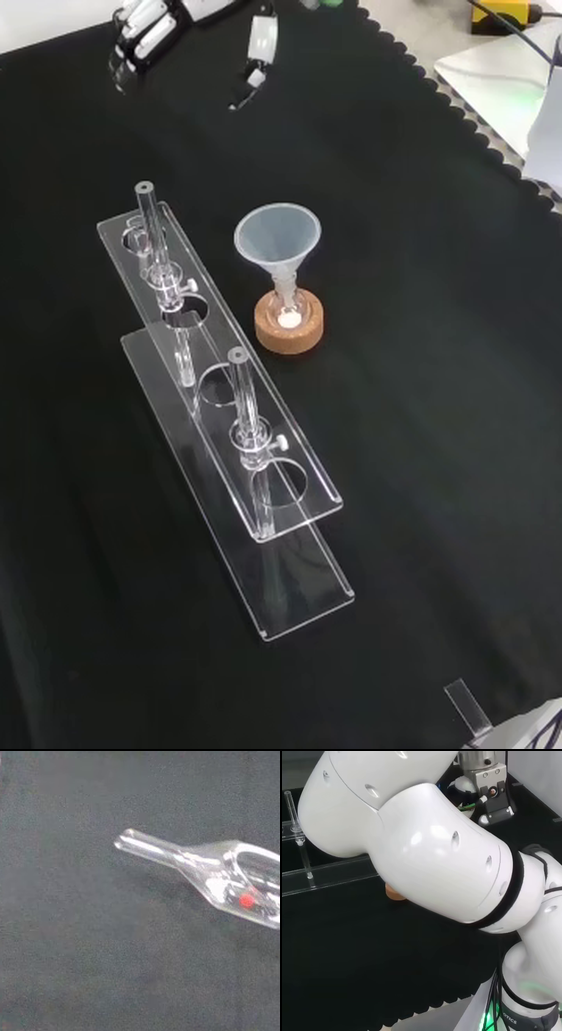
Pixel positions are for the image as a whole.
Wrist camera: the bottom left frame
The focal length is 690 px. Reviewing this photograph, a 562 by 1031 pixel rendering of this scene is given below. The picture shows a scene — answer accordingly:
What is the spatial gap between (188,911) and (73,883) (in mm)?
61

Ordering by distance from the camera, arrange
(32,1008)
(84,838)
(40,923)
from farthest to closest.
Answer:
(84,838) → (40,923) → (32,1008)

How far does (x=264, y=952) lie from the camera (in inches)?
13.54

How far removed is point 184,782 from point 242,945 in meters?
0.119

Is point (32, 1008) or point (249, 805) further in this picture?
point (249, 805)

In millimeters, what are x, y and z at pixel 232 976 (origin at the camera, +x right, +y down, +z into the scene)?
(45, 42, 335)

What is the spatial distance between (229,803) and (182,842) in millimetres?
43

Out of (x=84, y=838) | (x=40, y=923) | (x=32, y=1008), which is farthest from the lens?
(x=84, y=838)

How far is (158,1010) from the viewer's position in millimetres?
322

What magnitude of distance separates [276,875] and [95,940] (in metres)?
0.099

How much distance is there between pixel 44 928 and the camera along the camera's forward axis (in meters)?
0.349

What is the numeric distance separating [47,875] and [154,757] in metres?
0.111

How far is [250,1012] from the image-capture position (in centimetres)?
32.3

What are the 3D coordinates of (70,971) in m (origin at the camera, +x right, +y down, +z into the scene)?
(-0.033, 0.038, 0.334)

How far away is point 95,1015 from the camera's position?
320mm

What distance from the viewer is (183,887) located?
36.8cm

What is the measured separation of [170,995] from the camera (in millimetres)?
328

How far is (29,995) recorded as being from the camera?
1.069 ft

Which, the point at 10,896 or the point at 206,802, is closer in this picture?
the point at 10,896

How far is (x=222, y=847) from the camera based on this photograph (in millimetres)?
355

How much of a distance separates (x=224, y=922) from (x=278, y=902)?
30mm

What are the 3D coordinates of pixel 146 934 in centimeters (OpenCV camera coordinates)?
(0.3, 2.2, 34.8)
